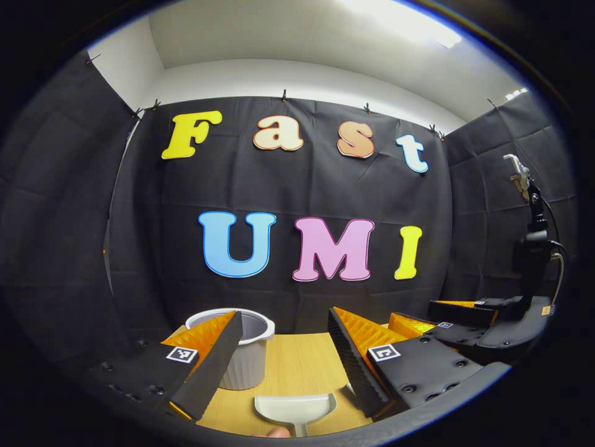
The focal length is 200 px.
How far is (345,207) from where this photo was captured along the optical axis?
2.090 ft

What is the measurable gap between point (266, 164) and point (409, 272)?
693 millimetres

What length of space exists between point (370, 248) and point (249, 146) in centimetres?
56.4

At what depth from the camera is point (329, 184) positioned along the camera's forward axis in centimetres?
63.6

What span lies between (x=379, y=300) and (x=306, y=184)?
541mm

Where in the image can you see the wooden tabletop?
(297, 367)

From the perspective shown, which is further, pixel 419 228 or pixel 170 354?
pixel 419 228

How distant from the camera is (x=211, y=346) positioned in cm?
6.8

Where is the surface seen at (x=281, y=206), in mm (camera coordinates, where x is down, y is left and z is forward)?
(-60, 49, 610)

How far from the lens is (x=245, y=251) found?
22.78 inches

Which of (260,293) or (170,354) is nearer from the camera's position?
(170,354)

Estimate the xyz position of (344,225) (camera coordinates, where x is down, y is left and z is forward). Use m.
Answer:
(0.008, -0.155, 0.634)

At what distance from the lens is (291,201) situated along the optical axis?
613mm

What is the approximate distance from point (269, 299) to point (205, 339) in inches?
21.93

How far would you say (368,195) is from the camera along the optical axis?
25.84 inches

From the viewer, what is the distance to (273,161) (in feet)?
2.01

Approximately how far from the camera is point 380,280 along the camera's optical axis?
0.64 m
